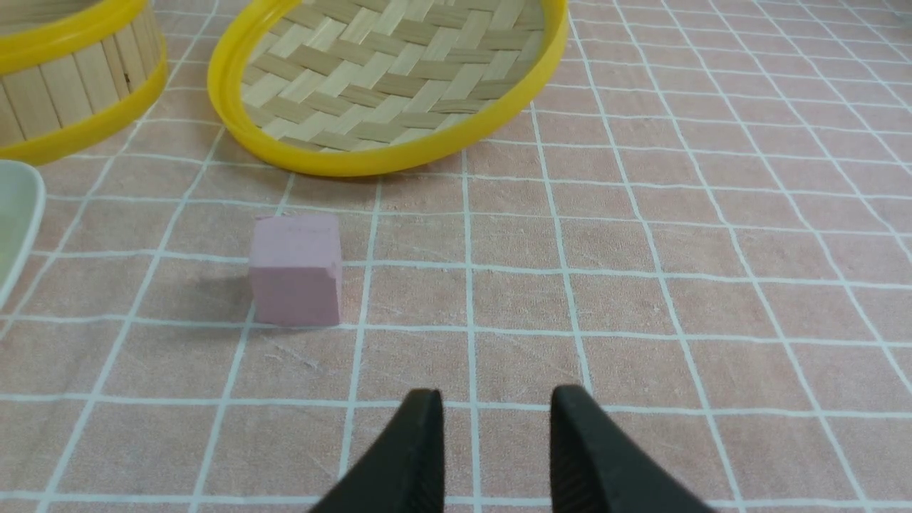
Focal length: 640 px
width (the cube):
35 mm.
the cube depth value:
254 mm.
